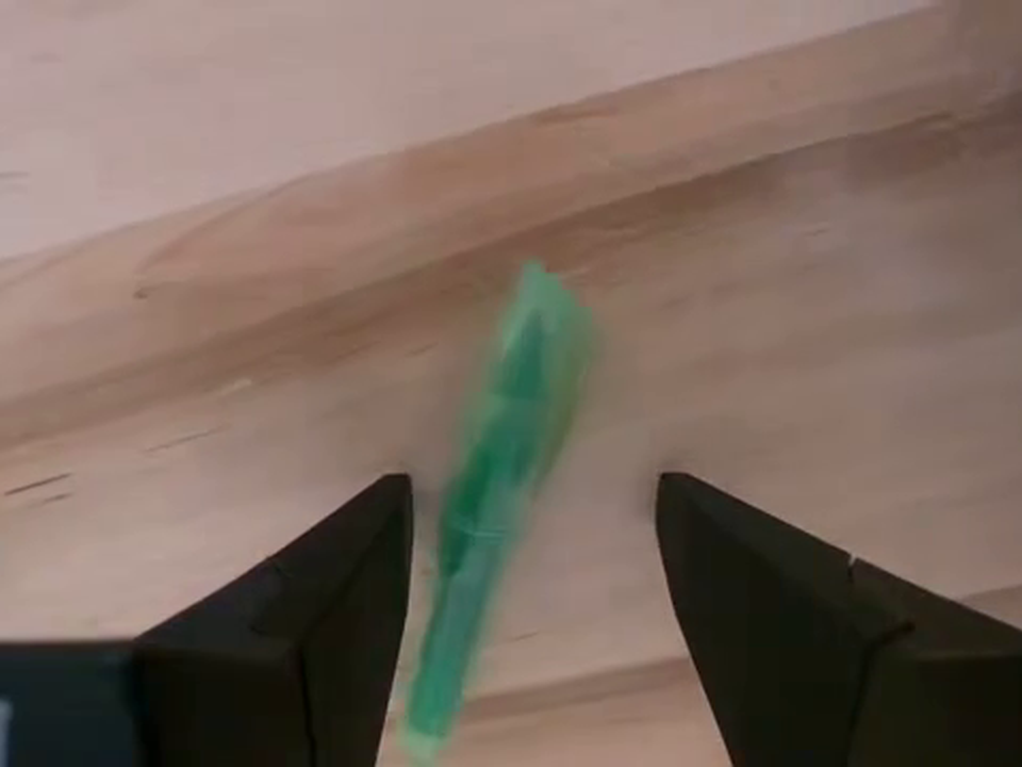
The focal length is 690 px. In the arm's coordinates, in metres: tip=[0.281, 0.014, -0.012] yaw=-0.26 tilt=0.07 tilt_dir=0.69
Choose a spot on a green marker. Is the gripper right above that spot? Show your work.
Green marker: at (495, 491)
Where the gripper would land: (540, 502)
Error right in the picture ~ -0.007 m
Error up in the picture ~ 0.003 m
Picture right, in the arm's axes = (cos(yaw), sin(yaw)) = (cos(-0.26), sin(-0.26)) = (0.966, -0.257)
Picture up, in the arm's axes = (-sin(yaw), cos(yaw)) = (0.257, 0.966)
Move = error right * picture right + error up * picture up = -0.007 * (0.966, -0.257) + 0.003 * (0.257, 0.966) = (-0.006, 0.005) m
Target = tip + move = (0.281, 0.014) + (-0.006, 0.005) = (0.275, 0.019) m
Distance to move = sqrt((-0.006)**2 + 0.005**2) = 0.008 m
Lined up (within 0.02 m)? 0.008 < 0.02, so yes
